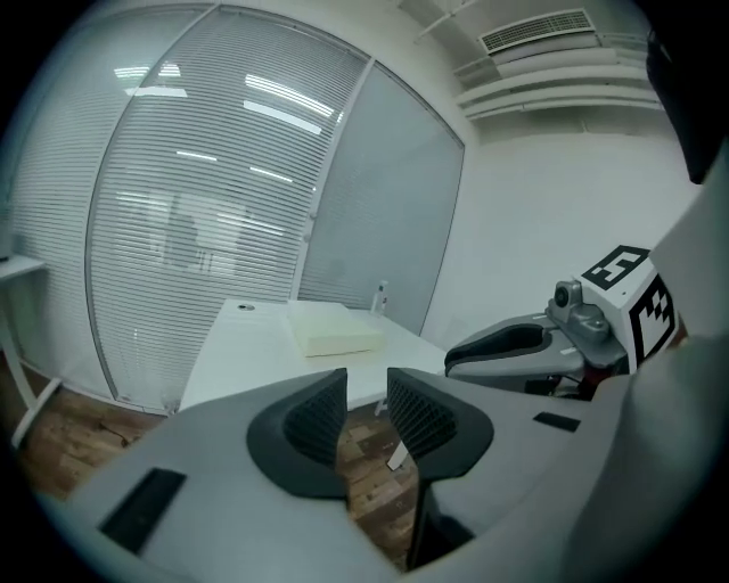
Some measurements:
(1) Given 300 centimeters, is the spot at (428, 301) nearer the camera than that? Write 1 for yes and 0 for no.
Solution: 1
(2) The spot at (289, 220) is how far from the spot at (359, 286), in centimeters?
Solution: 52 centimeters
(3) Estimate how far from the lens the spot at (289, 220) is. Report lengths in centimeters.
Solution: 73 centimeters
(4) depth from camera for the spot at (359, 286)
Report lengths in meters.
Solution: 1.02 meters
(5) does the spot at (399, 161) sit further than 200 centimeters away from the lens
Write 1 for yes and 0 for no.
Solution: 0
